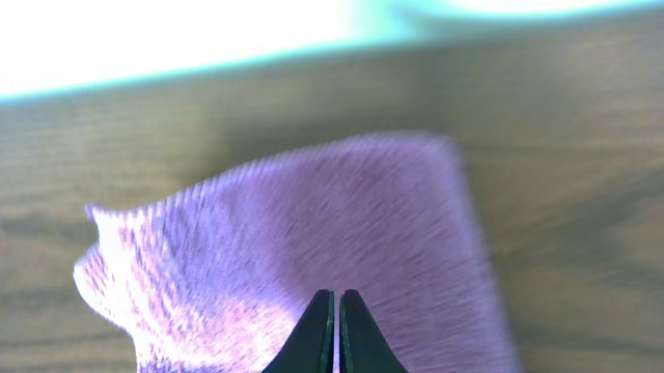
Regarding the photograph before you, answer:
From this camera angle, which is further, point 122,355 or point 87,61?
point 87,61

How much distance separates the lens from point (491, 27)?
0.544 ft

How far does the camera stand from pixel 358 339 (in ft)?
0.211

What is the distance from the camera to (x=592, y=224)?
0.140 metres

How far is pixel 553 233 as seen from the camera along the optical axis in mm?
143

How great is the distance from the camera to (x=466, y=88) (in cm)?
16.2

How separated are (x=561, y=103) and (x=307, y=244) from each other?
0.429 ft

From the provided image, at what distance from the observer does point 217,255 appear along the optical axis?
14.7 cm

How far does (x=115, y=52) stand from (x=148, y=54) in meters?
0.026

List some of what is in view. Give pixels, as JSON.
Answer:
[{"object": "cloth", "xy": [301, 228]}]

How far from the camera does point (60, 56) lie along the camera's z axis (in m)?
0.225

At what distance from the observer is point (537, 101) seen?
15.4cm

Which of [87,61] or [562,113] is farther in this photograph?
[87,61]

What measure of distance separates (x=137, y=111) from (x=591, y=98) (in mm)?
239

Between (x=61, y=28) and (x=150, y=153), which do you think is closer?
(x=150, y=153)

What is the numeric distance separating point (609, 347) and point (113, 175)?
0.840 ft

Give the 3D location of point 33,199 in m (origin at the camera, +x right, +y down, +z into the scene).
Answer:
(-0.185, 0.008, 0.205)

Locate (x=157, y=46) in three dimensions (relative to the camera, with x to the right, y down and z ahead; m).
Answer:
(-0.110, -0.088, 0.208)
